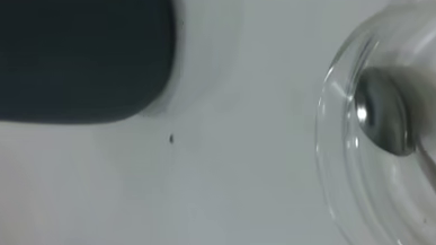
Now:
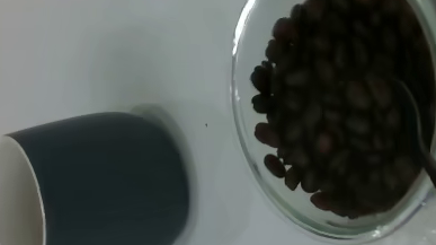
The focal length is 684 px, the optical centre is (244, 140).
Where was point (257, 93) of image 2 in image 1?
out of view
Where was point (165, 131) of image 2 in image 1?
out of view
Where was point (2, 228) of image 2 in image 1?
out of view
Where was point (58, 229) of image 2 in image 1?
out of view
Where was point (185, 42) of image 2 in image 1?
out of view
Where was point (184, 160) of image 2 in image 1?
out of view
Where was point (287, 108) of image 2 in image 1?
out of view
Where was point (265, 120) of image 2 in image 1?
out of view
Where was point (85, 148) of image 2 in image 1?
out of view
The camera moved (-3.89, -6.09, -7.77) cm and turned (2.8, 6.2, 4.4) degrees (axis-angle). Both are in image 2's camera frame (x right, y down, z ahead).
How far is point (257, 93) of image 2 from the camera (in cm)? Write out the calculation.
Same point in image 1: out of view, so can't triangulate
Estimated depth ~ 23.4 cm
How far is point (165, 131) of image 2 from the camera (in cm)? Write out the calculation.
Same point in image 1: out of view, so can't triangulate
Estimated depth ~ 40.6 cm
